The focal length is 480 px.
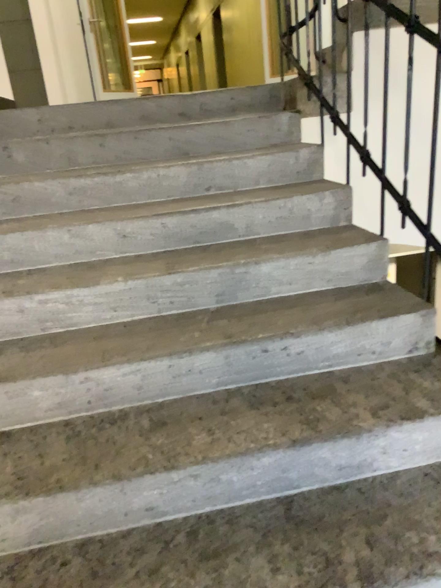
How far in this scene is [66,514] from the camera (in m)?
1.15

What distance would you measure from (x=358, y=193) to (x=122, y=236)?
1429mm

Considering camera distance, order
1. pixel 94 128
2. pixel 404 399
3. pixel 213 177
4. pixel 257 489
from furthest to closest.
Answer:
1. pixel 94 128
2. pixel 213 177
3. pixel 404 399
4. pixel 257 489

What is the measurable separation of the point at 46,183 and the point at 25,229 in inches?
11.9

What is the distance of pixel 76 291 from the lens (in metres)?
1.59

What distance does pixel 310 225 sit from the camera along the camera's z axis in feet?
6.51

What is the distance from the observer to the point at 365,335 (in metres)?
1.50

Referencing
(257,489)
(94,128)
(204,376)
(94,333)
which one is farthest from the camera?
(94,128)

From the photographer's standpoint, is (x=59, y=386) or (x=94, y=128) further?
(x=94, y=128)

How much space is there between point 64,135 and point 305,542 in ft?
6.92

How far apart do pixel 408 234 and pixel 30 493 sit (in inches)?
78.0

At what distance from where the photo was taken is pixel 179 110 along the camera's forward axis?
8.46 feet

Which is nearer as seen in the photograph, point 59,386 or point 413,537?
point 413,537

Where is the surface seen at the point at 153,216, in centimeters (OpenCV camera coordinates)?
(-26, -28, 190)

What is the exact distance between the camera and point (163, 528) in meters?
1.17

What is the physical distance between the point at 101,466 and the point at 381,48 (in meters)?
2.26

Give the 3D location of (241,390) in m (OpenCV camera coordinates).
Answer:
(0.06, 0.31, 1.44)

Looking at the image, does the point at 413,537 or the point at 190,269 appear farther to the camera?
the point at 190,269

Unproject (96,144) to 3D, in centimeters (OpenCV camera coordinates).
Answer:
(-60, -69, 234)

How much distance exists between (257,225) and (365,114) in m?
0.82

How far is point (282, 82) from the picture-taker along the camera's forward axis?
254 cm

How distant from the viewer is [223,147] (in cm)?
240

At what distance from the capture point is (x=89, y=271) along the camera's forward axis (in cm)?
173
